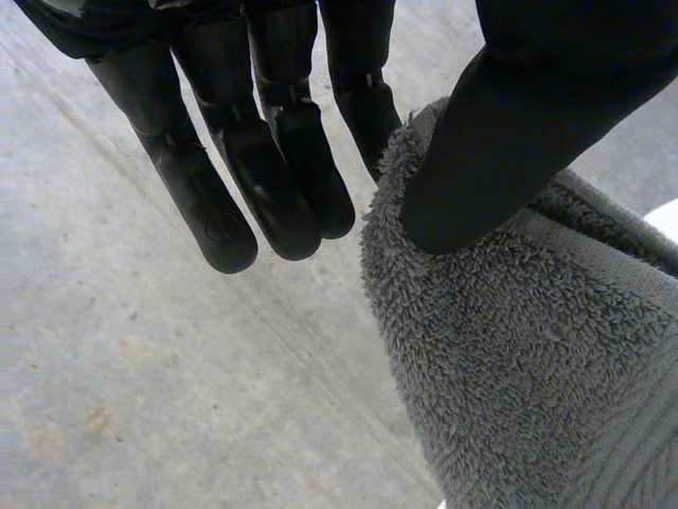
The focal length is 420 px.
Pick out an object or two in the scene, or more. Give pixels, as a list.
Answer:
- towel [519, 362]

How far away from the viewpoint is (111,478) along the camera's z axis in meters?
0.515

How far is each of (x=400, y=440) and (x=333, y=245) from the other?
30.9cm

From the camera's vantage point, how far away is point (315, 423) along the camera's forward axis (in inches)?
22.90

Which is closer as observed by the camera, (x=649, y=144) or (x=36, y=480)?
(x=36, y=480)

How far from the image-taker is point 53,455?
0.511m

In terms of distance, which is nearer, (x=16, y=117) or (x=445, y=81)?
(x=16, y=117)

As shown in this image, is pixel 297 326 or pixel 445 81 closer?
pixel 297 326

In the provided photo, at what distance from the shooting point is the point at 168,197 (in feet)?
2.109

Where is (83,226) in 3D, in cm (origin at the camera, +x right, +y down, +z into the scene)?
(-37.6, -4.6, 60.4)

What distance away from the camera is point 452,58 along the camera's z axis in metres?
0.850

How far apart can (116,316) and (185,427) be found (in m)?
0.181

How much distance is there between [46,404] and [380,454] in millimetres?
446

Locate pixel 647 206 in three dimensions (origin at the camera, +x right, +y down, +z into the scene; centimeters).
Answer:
(61.7, -10.4, 82.6)

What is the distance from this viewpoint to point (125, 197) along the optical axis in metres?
0.629

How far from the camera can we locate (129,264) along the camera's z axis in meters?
0.600

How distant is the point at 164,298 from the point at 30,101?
0.389 m

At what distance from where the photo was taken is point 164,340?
0.577 meters
